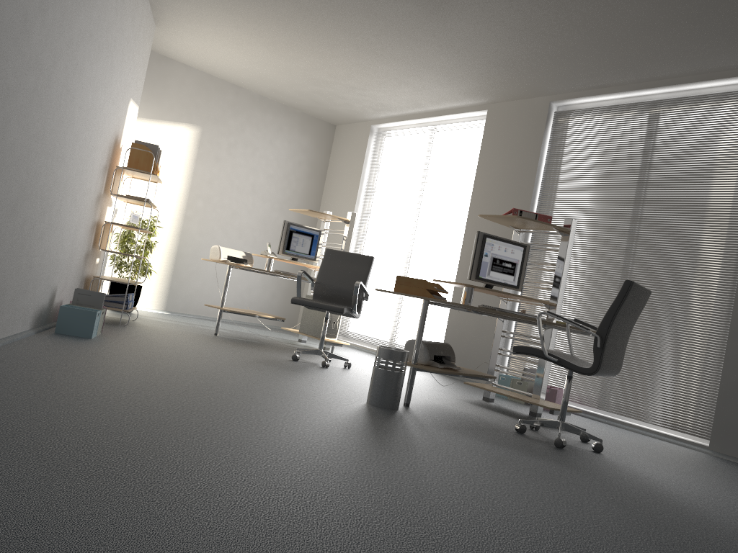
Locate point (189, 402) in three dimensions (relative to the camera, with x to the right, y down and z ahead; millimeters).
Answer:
(-857, 605, 3057)

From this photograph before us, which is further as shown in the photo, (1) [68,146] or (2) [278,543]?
(1) [68,146]

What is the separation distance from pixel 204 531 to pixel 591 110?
18.4 feet

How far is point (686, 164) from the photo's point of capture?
5.32m

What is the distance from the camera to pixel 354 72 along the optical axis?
6.81m

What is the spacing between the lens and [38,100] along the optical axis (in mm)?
3458

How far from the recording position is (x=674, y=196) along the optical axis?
534 centimetres

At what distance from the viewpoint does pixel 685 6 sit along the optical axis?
4.30 m

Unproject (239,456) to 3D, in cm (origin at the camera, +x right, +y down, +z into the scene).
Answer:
(-47, 66, 232)

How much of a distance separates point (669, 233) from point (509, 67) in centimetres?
207

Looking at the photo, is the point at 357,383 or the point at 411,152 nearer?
the point at 357,383

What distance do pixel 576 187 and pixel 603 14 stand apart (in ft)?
5.96

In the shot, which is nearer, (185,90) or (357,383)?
(357,383)

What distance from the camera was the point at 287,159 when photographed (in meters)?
8.68

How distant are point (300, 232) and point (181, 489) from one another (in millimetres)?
5256

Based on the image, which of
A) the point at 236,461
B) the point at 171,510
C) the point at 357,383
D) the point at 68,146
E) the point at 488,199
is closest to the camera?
the point at 171,510

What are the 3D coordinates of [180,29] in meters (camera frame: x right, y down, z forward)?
(-1.93, -2.53, 6.56)

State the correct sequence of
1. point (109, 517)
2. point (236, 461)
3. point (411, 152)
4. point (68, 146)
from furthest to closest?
point (411, 152)
point (68, 146)
point (236, 461)
point (109, 517)

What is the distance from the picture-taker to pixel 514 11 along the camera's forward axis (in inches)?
190

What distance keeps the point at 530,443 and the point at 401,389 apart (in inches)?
33.0

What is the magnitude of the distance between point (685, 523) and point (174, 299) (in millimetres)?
6456

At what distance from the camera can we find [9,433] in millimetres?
2076

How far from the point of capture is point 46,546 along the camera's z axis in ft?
4.49
